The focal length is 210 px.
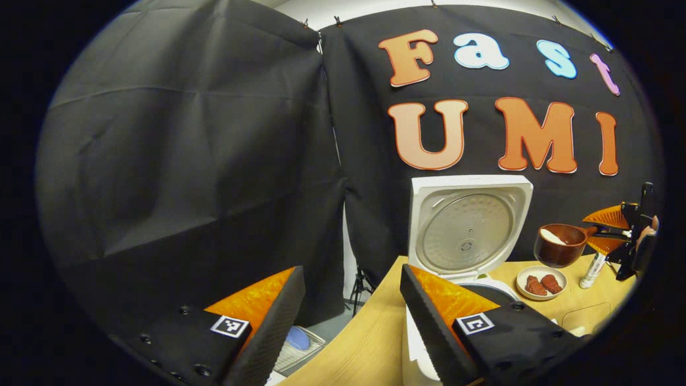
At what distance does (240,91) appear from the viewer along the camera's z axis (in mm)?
544

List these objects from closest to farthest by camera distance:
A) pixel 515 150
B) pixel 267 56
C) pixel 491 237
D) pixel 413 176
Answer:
1. pixel 491 237
2. pixel 515 150
3. pixel 267 56
4. pixel 413 176

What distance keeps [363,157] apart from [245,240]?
0.688 m

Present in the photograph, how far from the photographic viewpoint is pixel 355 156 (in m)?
1.018

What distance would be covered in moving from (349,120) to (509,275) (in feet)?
3.377

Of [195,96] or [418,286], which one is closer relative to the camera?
[418,286]

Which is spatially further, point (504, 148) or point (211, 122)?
point (504, 148)

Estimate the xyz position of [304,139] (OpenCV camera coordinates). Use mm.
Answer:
(-162, -254, 841)

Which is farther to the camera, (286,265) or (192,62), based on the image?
(286,265)

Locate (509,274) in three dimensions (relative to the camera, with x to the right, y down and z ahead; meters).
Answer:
(0.575, 0.333, 0.510)

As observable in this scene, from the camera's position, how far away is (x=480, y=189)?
297 mm

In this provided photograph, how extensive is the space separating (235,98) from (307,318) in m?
1.294

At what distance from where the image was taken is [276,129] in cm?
67.5

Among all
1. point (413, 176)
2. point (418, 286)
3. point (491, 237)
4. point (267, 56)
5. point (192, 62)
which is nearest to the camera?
point (418, 286)

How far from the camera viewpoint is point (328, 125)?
3.227 feet

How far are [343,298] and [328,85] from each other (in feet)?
4.790

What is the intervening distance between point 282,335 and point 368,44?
47.65 inches

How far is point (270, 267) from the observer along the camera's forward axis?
675 mm

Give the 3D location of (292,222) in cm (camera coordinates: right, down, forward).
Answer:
(-19.4, 12.9, 77.9)

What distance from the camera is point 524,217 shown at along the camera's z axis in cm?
28.7

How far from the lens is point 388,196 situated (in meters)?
1.024

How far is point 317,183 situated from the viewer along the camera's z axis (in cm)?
91.4

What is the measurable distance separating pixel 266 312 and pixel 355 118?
100.9 cm
